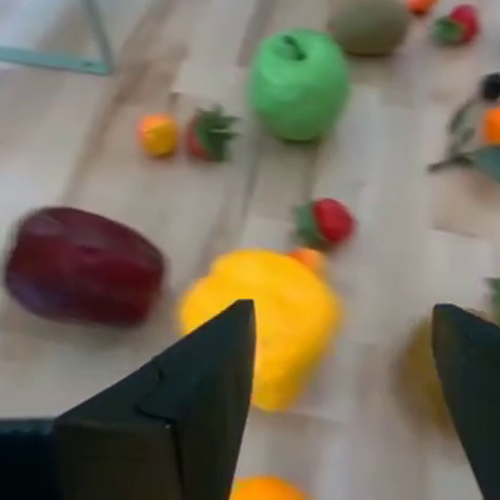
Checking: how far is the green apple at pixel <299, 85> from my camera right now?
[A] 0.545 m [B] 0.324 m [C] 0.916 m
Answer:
[B] 0.324 m
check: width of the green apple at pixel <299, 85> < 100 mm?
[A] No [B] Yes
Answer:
[B] Yes
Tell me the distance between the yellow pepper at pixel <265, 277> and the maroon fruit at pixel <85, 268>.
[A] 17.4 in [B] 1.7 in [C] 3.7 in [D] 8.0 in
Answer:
[C] 3.7 in
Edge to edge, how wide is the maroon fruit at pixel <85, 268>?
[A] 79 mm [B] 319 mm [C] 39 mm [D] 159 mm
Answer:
[A] 79 mm
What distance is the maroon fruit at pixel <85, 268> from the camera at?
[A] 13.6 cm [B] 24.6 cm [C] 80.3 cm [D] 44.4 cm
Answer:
[B] 24.6 cm
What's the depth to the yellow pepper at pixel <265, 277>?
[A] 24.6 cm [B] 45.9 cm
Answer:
[A] 24.6 cm
